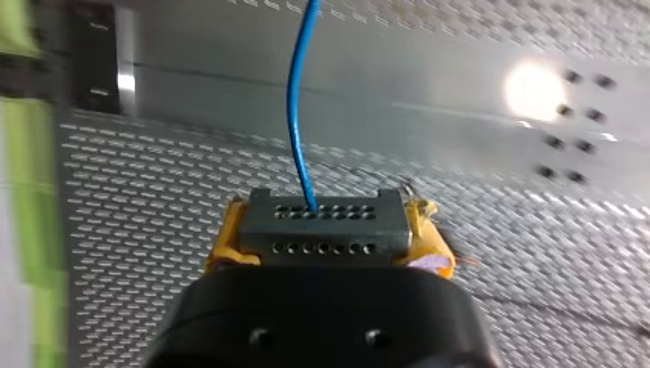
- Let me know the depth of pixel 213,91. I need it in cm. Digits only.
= 47.0
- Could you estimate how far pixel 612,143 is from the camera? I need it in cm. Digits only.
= 45.8
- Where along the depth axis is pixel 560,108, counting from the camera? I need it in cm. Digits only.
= 45.1
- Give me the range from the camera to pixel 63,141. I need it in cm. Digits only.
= 49.8
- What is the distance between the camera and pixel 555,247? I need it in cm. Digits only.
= 49.7
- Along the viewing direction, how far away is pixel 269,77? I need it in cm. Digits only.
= 46.2
